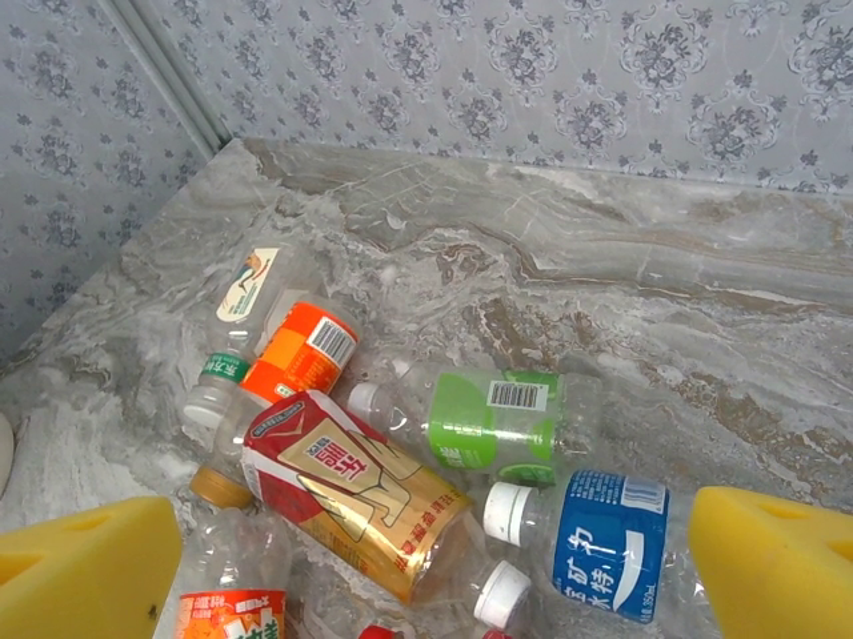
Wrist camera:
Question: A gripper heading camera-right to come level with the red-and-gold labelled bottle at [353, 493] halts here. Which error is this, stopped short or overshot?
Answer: overshot

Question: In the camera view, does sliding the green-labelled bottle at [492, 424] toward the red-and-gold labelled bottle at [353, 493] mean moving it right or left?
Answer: left

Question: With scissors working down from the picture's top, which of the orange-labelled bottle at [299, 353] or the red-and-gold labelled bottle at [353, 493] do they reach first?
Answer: the orange-labelled bottle

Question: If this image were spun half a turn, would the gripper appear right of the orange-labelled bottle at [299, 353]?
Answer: no

